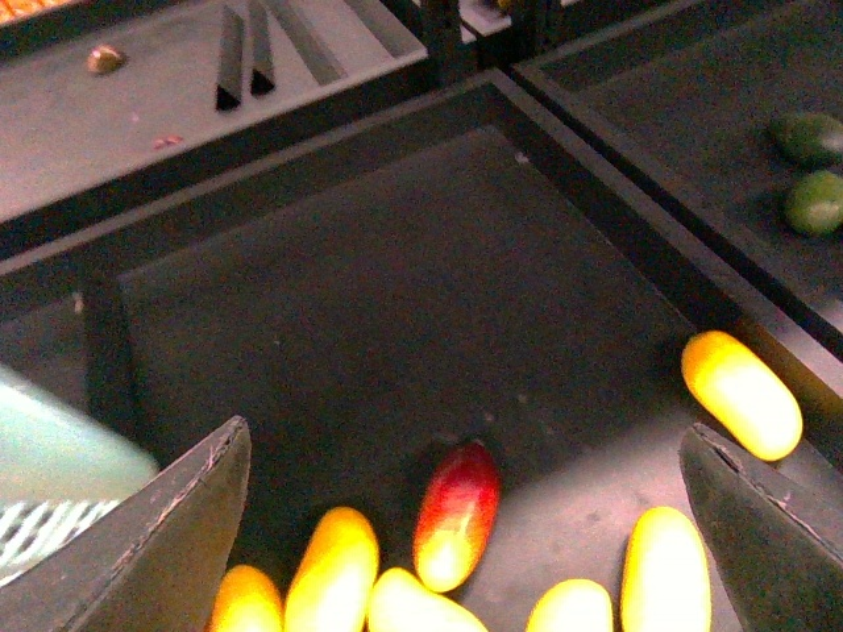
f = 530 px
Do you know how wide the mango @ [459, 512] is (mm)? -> I'd put it at 60 millimeters.
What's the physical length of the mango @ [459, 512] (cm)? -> 12.3 centimeters or so.
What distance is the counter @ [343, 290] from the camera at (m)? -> 0.640 meters or so.
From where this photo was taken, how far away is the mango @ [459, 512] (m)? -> I'd estimate 0.407 meters.
